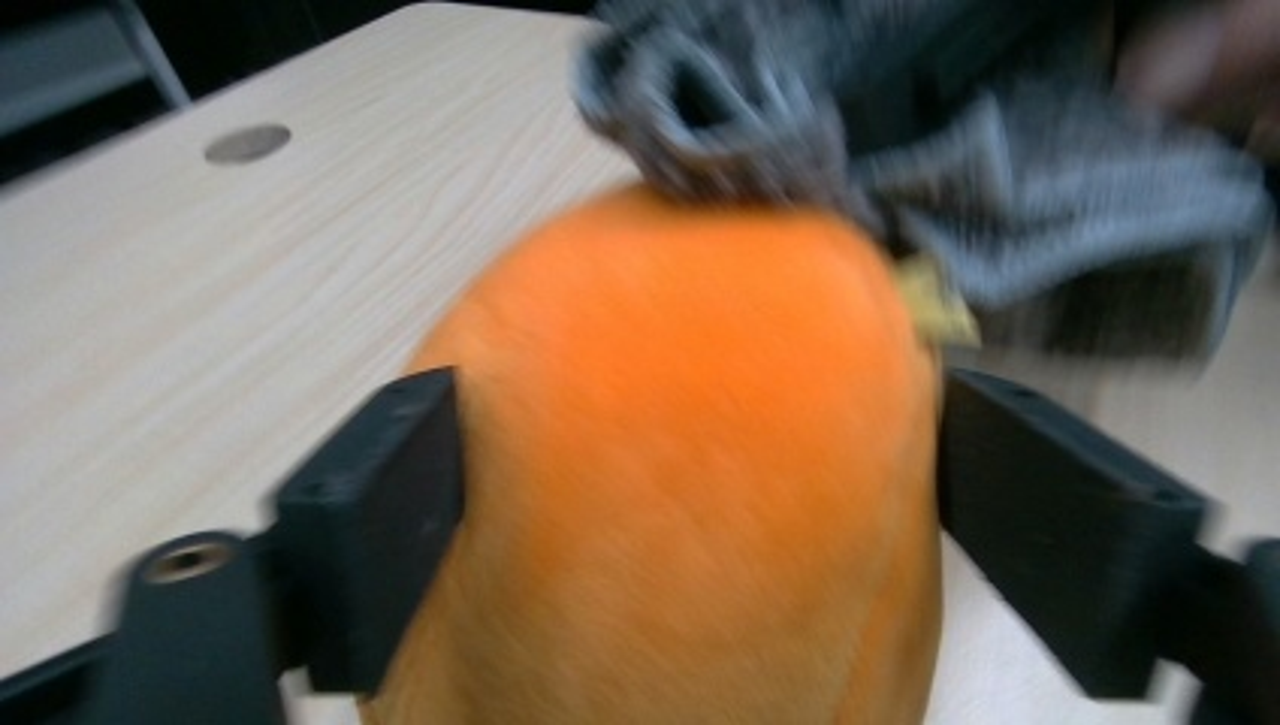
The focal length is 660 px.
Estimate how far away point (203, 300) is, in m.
0.29
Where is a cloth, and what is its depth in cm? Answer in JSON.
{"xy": [1085, 209], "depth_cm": 11.1}
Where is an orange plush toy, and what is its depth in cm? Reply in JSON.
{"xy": [689, 581], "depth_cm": 8.3}
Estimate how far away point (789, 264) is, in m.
0.09
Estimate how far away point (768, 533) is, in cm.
8.3
